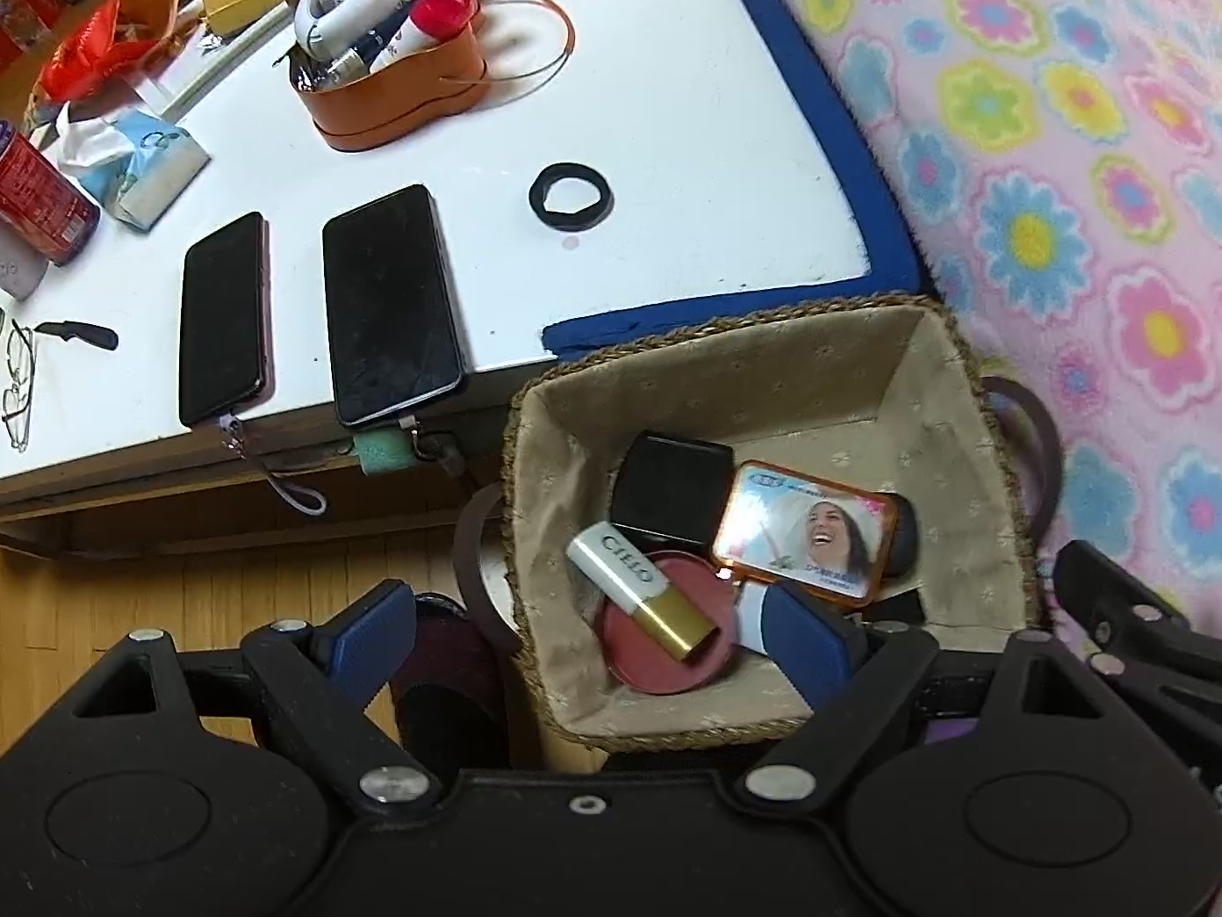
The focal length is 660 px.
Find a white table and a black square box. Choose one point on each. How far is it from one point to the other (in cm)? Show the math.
White table: pixel (672, 85), depth ≈ 41.3 cm
Black square box: pixel (672, 481), depth ≈ 34.6 cm
Gap in the image plane ≈ 27.2 cm
Depth gap = 41.3 - 34.6 = 6.7 cm
Straight-line distance = √(gap in the image plane² + depth gap²) = √(27.2² + 6.7²) = 28.0 cm
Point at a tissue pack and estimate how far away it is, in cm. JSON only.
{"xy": [136, 165], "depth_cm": 42.1}
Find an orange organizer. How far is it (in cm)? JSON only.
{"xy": [400, 85], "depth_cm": 39.7}
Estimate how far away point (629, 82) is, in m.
0.420
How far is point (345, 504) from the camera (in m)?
0.640
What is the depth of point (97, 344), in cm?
42.4
